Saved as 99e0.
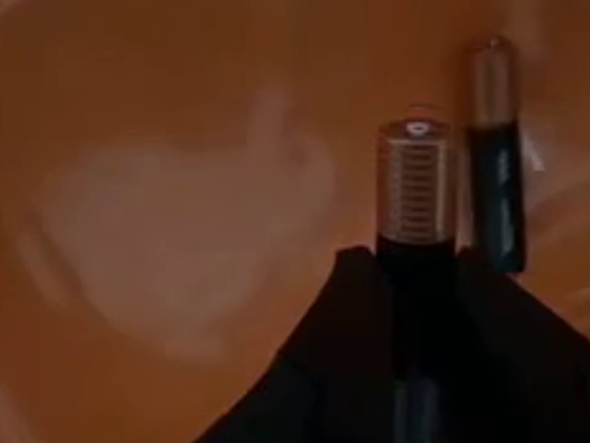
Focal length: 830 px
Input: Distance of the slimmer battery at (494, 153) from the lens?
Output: 15.0 cm or so.
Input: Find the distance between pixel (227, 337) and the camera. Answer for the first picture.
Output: Depth: 17.3 cm.
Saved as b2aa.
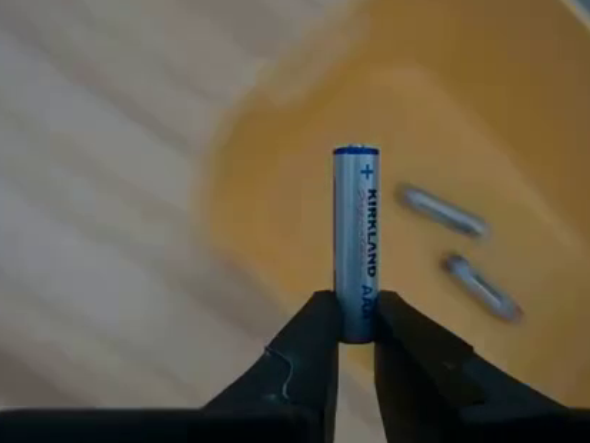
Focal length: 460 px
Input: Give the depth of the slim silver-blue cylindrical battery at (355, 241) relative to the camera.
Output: I'd estimate 9.7 cm.
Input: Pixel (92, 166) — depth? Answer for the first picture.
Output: I'd estimate 16.1 cm.
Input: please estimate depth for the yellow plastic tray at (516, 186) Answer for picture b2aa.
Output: That's 23.1 cm.
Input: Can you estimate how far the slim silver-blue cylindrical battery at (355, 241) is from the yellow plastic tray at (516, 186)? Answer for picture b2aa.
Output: About 16.8 cm apart.
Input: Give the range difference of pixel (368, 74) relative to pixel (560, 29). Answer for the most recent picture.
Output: That's about 4.8 cm.
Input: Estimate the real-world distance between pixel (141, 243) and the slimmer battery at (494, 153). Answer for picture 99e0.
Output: That's roughly 7.2 cm.
